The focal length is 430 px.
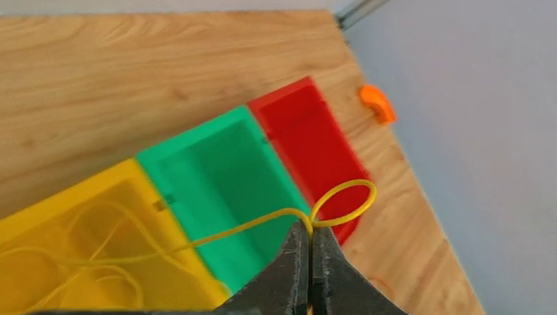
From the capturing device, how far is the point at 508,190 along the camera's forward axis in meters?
0.733

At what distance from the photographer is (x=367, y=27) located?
796 mm

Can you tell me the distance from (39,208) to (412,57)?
0.679m

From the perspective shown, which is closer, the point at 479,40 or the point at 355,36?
the point at 479,40

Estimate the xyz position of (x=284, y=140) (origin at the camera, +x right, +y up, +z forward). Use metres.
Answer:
(0.009, 0.019, 0.489)

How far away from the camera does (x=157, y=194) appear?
0.277 meters

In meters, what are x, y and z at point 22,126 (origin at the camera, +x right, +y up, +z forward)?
(-0.178, 0.021, 0.319)

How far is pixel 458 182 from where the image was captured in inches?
30.66

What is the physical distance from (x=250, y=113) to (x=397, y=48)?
0.496 metres

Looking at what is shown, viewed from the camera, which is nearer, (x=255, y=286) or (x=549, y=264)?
(x=255, y=286)

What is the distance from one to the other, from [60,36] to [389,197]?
47.1 centimetres

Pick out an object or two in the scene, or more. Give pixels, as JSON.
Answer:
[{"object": "thin yellow cable", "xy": [345, 204]}]

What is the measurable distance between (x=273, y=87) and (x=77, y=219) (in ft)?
1.005

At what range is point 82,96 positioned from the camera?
360 mm

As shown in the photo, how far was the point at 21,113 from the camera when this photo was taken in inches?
12.68

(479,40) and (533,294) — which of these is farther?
(533,294)

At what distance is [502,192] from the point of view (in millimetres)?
740

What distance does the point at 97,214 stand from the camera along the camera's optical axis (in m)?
0.287
